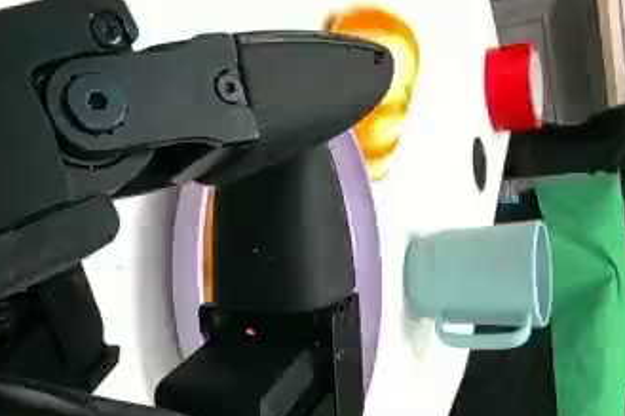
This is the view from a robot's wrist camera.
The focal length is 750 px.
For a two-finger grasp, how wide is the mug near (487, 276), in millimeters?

111 mm

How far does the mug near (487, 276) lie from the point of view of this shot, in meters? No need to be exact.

0.53 m

